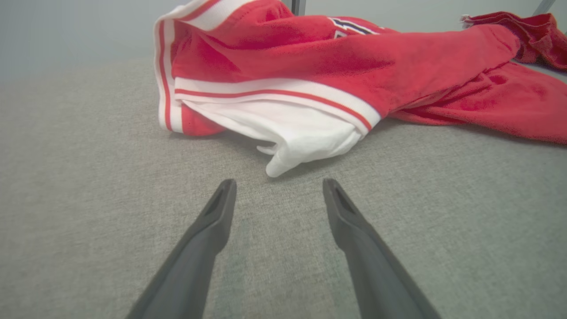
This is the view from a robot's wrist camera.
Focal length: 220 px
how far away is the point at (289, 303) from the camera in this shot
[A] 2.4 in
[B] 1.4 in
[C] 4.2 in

C

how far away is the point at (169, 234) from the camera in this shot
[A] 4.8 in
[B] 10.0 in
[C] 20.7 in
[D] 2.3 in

A

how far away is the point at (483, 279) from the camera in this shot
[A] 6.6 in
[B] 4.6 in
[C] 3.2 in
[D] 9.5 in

B

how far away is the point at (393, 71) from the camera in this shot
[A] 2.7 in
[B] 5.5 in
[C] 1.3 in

B

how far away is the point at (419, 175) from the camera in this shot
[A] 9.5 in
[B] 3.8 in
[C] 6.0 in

C

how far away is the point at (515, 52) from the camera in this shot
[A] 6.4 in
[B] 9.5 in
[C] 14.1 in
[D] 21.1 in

B

